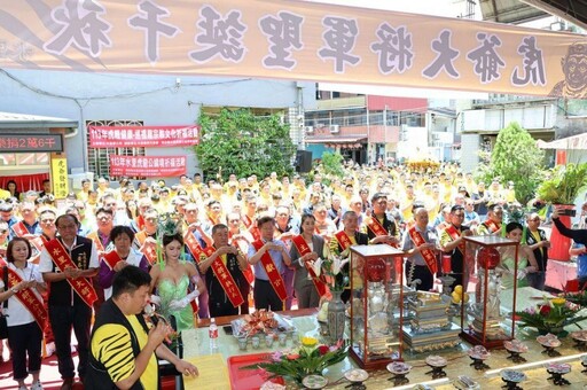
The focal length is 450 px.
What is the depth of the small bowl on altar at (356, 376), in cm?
249.0
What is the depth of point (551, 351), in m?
2.812
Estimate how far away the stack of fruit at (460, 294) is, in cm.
328.3
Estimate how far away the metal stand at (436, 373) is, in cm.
256.6
